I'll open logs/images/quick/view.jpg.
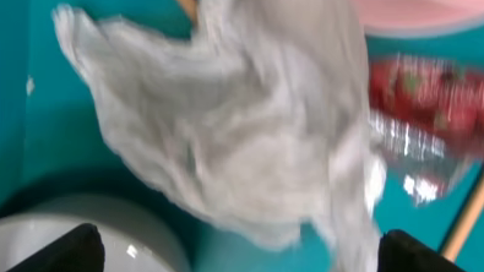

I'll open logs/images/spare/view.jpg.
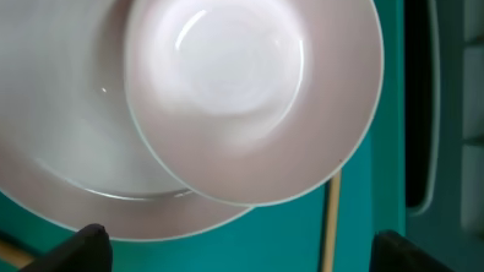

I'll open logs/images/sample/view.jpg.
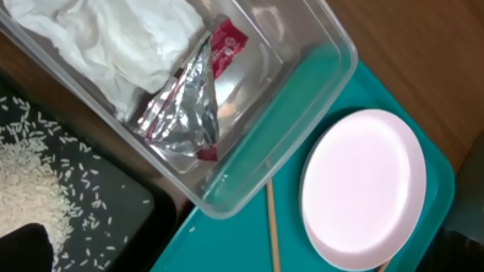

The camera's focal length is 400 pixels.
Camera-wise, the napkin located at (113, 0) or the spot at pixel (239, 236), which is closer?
napkin located at (113, 0)
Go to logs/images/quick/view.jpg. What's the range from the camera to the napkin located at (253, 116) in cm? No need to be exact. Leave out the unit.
15
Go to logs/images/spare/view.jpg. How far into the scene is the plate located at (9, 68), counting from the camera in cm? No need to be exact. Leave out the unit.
17
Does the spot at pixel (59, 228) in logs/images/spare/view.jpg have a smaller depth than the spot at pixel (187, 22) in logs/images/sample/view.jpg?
Yes.
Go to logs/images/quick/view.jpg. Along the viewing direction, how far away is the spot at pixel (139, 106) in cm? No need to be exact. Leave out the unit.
16
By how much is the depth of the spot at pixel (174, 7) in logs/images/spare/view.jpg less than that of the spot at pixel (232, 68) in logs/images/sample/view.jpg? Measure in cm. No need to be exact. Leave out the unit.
20
